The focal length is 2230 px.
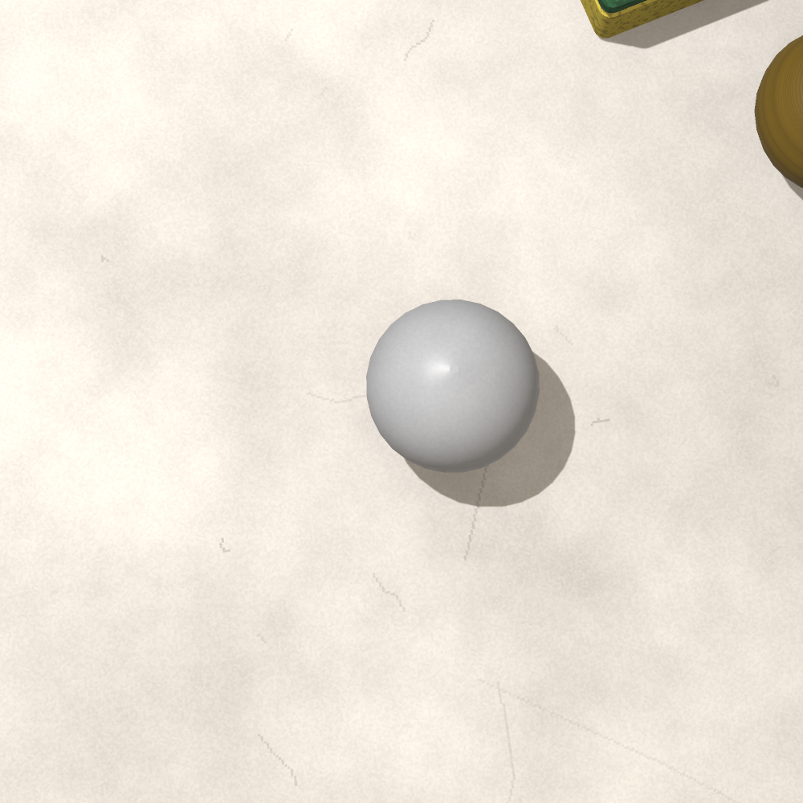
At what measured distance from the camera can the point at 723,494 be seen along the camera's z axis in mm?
567

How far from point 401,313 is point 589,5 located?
0.309 feet

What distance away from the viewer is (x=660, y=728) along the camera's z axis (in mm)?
556

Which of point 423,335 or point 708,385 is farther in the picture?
point 708,385

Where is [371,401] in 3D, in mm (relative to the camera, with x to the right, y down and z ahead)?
(-7, 0, 544)

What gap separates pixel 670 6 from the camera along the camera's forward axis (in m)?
0.58

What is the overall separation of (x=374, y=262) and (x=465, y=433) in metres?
0.07

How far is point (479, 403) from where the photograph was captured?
53.1cm

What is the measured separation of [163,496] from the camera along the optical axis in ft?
1.86

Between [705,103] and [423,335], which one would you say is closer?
[423,335]

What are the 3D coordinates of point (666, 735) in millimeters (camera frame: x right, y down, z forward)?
(66, 83, 556)

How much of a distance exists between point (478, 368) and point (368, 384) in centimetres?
3.1

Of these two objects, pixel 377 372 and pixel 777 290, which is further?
pixel 777 290

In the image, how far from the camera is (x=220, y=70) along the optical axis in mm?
588

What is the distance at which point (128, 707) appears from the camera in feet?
1.83

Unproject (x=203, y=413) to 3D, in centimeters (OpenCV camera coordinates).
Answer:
(-5.1, 0.3, 57.2)

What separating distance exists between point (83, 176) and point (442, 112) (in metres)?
0.10

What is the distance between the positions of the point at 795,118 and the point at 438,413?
0.12 metres

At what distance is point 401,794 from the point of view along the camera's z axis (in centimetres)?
55.4

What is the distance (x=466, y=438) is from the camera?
0.53 meters
